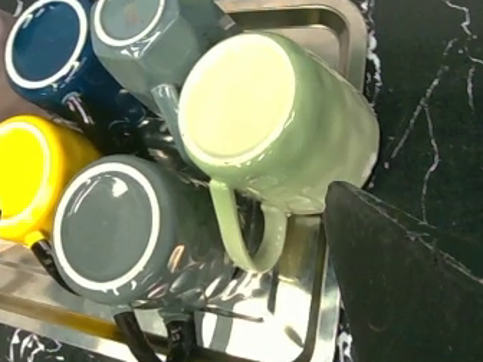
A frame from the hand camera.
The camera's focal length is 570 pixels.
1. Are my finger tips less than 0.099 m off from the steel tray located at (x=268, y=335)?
Nope
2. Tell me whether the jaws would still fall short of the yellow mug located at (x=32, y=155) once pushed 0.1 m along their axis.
Yep
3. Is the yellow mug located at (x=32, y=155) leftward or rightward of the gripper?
Left
